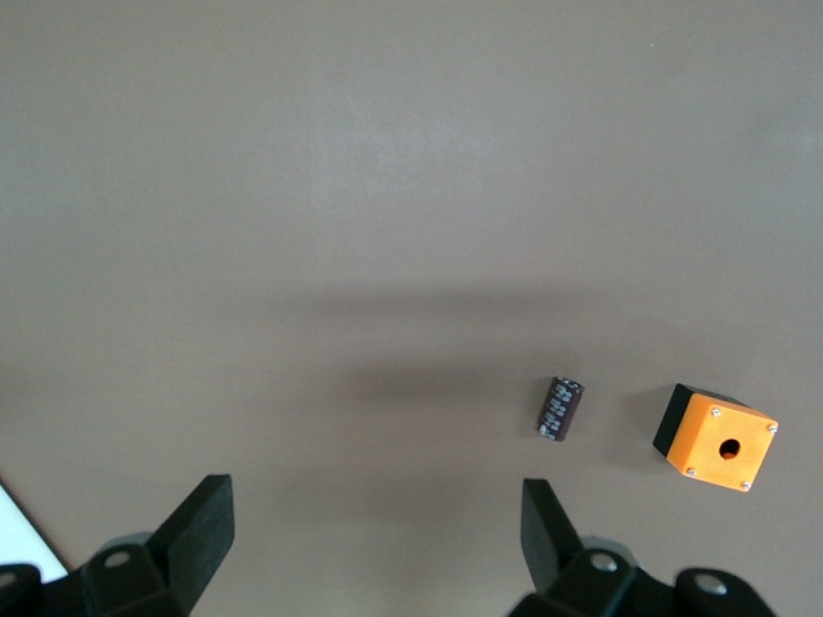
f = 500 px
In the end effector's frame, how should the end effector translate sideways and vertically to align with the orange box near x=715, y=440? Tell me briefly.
You'd move 304 millimetres to the right and 101 millimetres down.

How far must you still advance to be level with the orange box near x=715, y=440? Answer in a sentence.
Along the gripper's pointing direction, the orange box near x=715, y=440 lies ahead of the fingertips by 299 millimetres.

